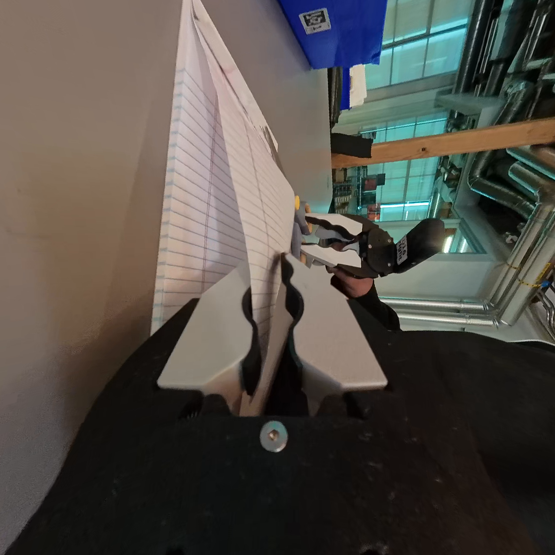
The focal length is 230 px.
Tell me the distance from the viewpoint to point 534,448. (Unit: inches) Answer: about 7.5 inches
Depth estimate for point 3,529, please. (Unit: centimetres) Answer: about 6.4 centimetres
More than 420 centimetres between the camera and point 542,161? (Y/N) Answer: N
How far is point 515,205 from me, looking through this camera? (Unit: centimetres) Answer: about 269.6 centimetres
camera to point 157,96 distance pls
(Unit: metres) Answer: about 0.105 metres
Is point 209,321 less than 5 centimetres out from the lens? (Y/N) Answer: N
